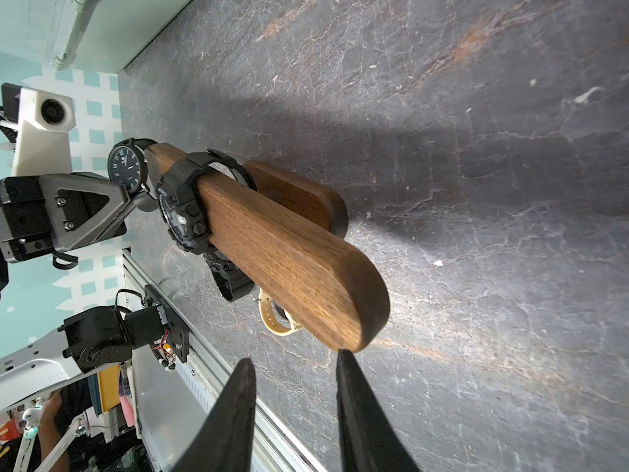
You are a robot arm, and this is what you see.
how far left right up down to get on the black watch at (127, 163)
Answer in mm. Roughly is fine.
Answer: left 145 millimetres, up 32 millimetres
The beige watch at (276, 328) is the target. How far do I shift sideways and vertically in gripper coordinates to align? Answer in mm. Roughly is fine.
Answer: left 15 millimetres, down 108 millimetres
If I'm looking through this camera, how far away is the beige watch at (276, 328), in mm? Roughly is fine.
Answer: 258 millimetres
